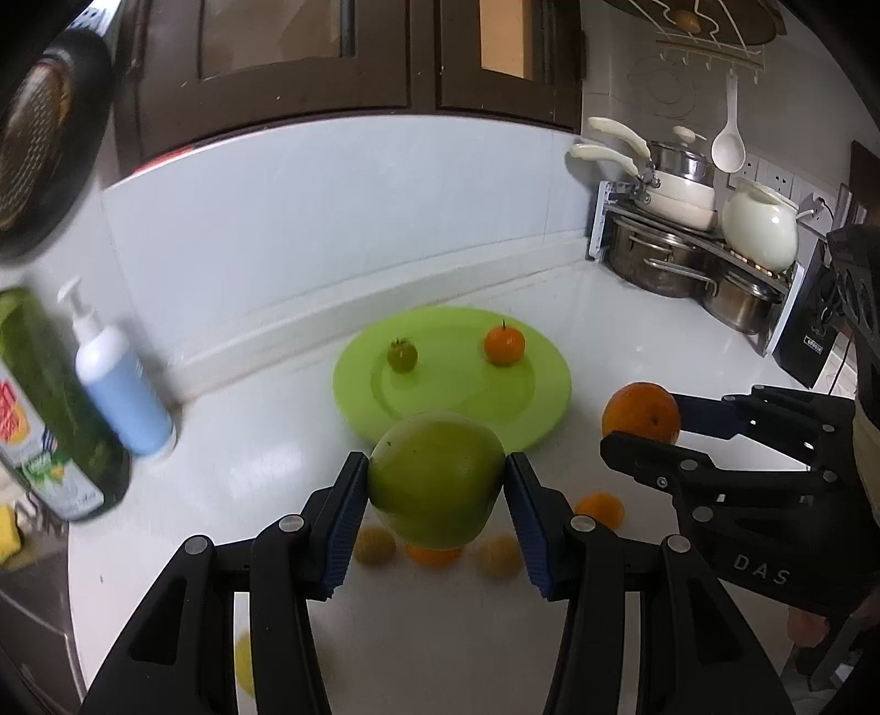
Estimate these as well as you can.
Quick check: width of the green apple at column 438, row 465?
4.4 cm
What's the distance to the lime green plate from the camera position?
30.0 cm
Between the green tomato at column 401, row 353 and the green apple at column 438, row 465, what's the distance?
23.2 cm
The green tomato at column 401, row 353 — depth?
32.2 cm
